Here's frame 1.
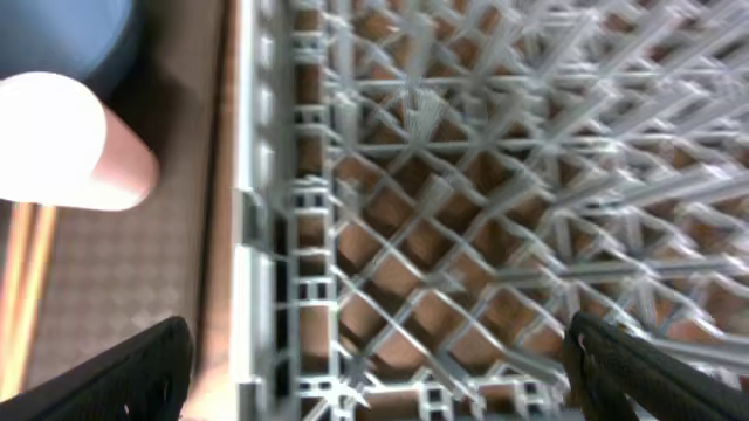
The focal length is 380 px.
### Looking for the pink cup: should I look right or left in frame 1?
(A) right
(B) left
B

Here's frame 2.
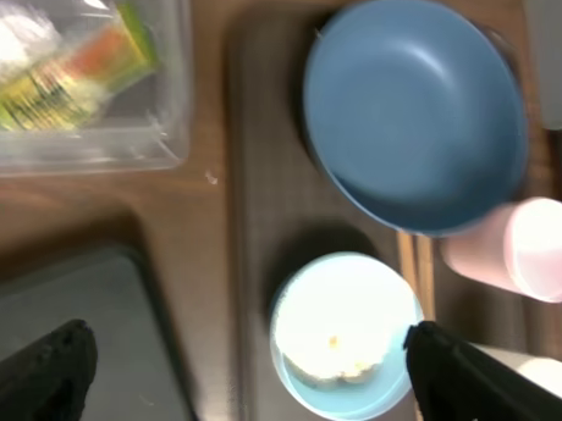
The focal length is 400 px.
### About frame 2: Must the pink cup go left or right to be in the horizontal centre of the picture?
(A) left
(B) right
A

